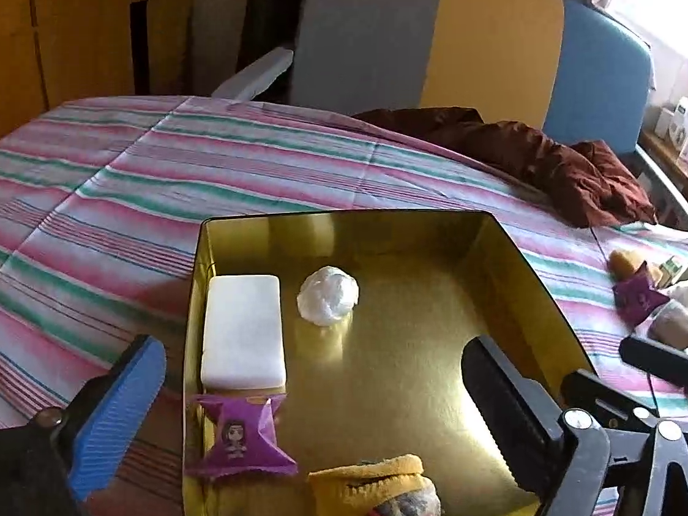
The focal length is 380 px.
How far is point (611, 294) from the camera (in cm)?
34.2
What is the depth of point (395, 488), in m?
0.15
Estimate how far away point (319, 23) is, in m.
0.95
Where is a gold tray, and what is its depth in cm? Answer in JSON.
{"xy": [516, 253], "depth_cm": 30.3}
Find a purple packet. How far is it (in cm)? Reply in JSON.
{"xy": [240, 437], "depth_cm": 18.5}
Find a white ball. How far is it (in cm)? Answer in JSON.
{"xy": [327, 303], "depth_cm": 26.9}
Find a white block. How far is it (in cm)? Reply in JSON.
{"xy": [243, 330], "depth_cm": 26.5}
